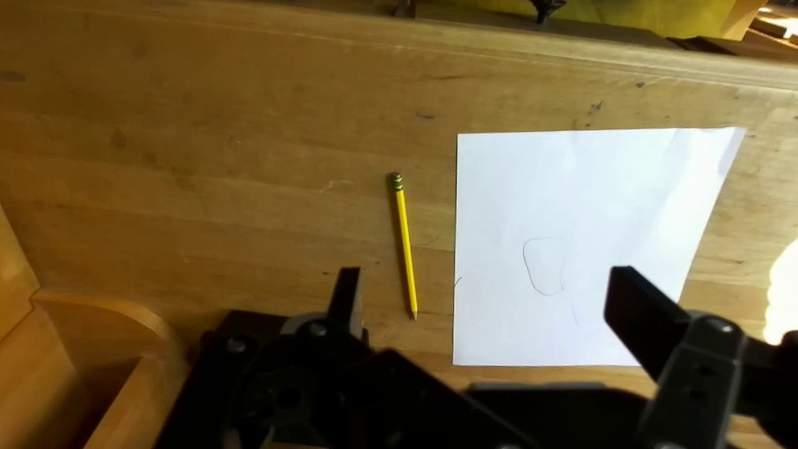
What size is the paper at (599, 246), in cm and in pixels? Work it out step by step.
Actual span ≈ 21.6 cm
Endpoints: (456, 246), (697, 246)
Span in pixels = 697 - 456 = 241 px
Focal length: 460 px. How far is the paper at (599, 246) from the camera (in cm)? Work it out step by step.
Depth = focal length · actual span / span in pixels = 460 · 21.6 / 241 = 41.2 cm
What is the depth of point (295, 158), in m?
0.38
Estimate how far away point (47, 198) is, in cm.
41.3
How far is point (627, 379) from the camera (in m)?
0.53
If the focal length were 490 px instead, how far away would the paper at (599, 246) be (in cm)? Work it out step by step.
Depth = focal length · actual span / span in pixels = 490 · 21.6 / 241 = 43.9 cm
